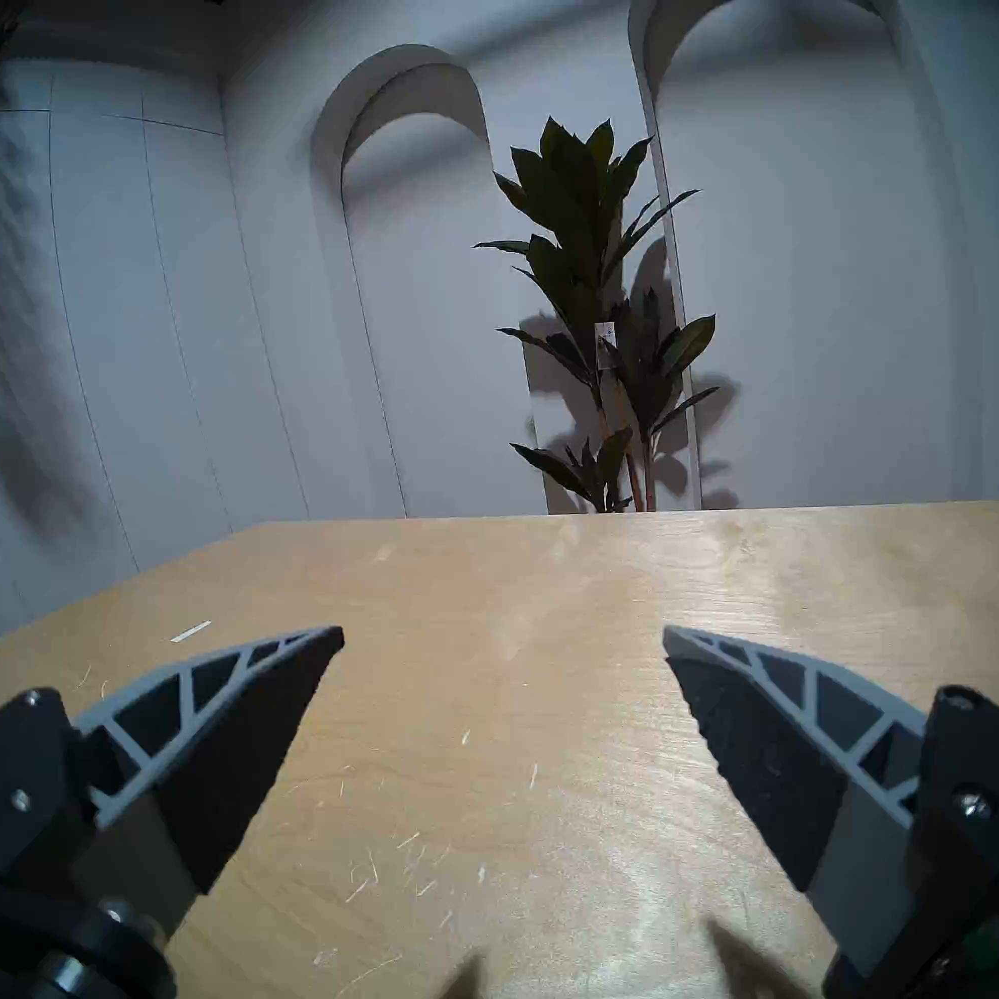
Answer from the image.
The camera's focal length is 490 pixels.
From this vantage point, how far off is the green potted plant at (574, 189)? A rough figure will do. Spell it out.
One hundred thirteen centimetres.
